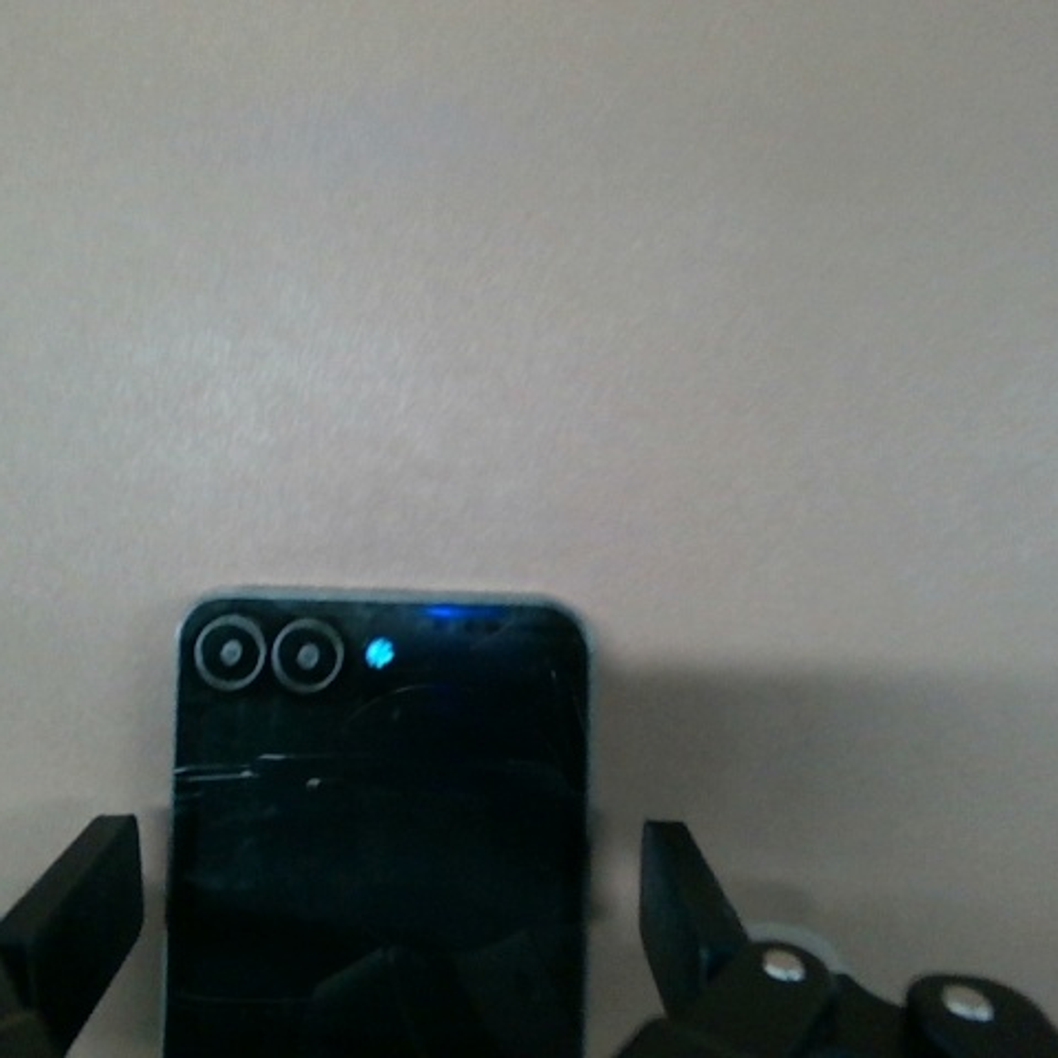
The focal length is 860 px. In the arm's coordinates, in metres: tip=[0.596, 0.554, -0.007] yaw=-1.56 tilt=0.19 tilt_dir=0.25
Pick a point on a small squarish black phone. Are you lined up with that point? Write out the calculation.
Small squarish black phone: at (378, 827)
Where the gripper would land: (399, 842)
Gap right in the picture ≈ -0.002 m
Gap up in the picture ≈ 0.007 m
Picture right, in the arm's axes = (cos(yaw), sin(yaw)) = (cos(-1.56), sin(-1.56)) = (0.011, -1.000)
Picture up, in the arm's axes = (-sin(yaw), cos(yaw)) = (1.000, 0.011)
Move = gap right × picture right + gap up × picture up = -0.002 × (0.011, -1.000) + 0.007 × (1.000, 0.011) = (0.007, 0.002) m
New position = tip + move = (0.596, 0.554) + (0.007, 0.002) = (0.603, 0.556) m
Length of the move = √(0.007² + 0.002²) = 0.007 m
Lined up (within 0.02 m)? 0.007 < 0.02, so yes
